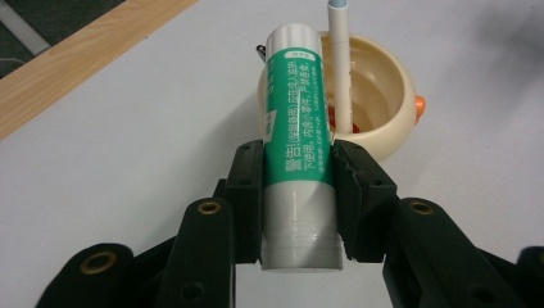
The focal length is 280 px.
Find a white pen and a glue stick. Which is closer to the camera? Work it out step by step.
White pen: at (338, 63), depth ≈ 18.3 cm
Glue stick: at (298, 135), depth ≈ 9.7 cm
Comparison: 9.7 < 18.3
Answer: glue stick
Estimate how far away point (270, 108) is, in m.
0.113
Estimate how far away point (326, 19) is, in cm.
33.3
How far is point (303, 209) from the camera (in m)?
0.086
